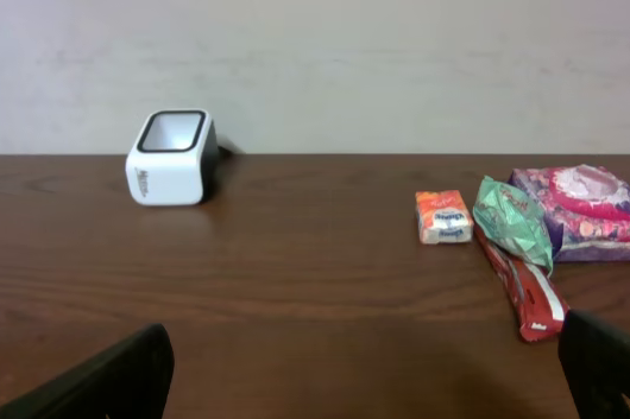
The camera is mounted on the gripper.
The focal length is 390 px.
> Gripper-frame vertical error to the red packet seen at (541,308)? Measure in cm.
Down 12.2 cm
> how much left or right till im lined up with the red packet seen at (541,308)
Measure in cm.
Right 14.3 cm
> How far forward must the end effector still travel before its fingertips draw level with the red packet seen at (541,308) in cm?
Roughly 17.1 cm
